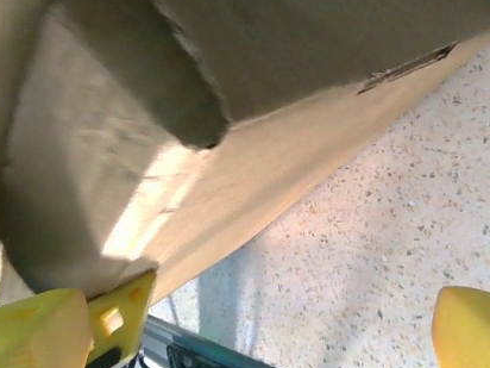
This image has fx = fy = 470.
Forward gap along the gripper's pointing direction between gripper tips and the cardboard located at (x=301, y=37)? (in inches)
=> I'd say 1.9in.
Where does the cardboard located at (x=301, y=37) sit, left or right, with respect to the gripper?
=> It's right for the cardboard located at (x=301, y=37).
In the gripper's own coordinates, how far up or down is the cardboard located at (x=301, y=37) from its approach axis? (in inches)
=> It's 1.7in up.
